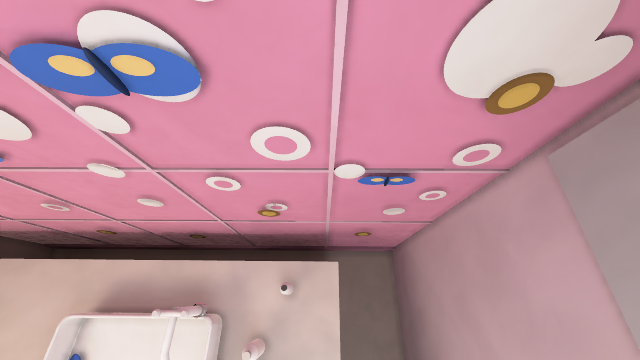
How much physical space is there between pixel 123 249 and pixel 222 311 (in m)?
1.506

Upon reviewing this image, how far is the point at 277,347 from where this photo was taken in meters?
1.160

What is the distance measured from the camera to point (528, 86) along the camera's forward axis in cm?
45.0

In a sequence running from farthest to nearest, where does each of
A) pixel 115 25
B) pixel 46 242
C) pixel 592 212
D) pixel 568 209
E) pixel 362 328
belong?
1. pixel 46 242
2. pixel 362 328
3. pixel 568 209
4. pixel 592 212
5. pixel 115 25

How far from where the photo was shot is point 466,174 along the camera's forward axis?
0.804 meters

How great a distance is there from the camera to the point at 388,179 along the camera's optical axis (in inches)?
31.01

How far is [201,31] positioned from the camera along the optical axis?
37.6 centimetres

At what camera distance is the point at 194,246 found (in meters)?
1.986

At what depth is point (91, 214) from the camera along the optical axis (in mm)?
1253

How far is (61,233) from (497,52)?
2512 millimetres

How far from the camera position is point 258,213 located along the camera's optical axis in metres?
1.171

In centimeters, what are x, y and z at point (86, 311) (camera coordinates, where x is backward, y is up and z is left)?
(-123.7, -68.2, 121.0)

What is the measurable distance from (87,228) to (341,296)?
181.6cm

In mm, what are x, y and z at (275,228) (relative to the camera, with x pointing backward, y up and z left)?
(-1476, -300, 275)

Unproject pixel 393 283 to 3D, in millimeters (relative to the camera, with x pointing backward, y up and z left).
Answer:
(-1956, -849, -603)

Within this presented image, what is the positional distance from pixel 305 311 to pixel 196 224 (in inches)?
31.36

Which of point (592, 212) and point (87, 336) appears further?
point (87, 336)

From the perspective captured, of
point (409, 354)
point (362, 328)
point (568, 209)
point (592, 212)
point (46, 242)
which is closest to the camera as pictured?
point (592, 212)

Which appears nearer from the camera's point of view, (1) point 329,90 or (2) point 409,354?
(1) point 329,90

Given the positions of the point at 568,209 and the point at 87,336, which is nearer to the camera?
the point at 568,209

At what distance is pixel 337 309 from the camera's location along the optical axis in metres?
1.228

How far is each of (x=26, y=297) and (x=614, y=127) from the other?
2.404 m

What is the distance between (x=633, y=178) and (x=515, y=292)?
0.455 m
